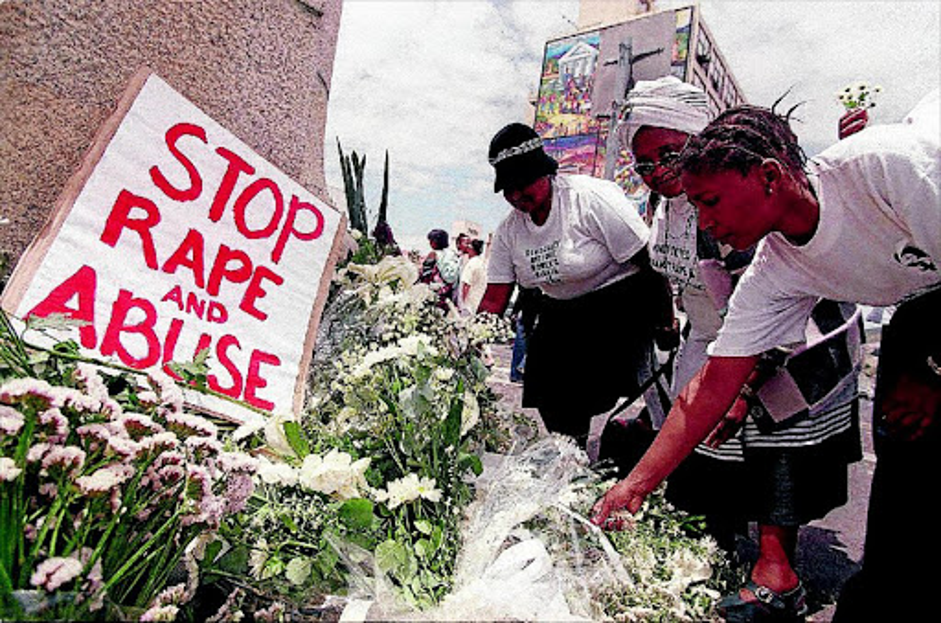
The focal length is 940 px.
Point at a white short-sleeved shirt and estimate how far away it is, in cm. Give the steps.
Position in the image: (570, 239)
Edge pixels: (487, 271), (638, 215)
Span in pixels = √((638 − 487)² + (271 − 215)²) = 161 px
Physical span ≈ 54.7 cm
Distance = focal length × physical span / span in pixels = 940 × 54.7 / 161 = 319.4 cm
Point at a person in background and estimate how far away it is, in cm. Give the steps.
Position in the image: (574, 282)
Edge pixels: (530, 127), (585, 443)
Span in pixels = √((585 − 530)² + (443 − 127)²) = 321 px
Physical span ≈ 111.7 cm
Distance = focal length × physical span / span in pixels = 940 × 111.7 / 321 = 327.1 cm
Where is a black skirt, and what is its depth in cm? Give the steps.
Position in the image: (592, 346)
Edge pixels: (528, 407), (660, 280)
Span in pixels = √((660 − 528)² + (407 − 280)²) = 183 px
Physical span ≈ 65.0 cm
Distance = focal length × physical span / span in pixels = 940 × 65.0 / 183 = 333.9 cm
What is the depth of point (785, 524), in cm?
267.3
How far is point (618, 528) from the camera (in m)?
2.067
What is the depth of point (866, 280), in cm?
217.1
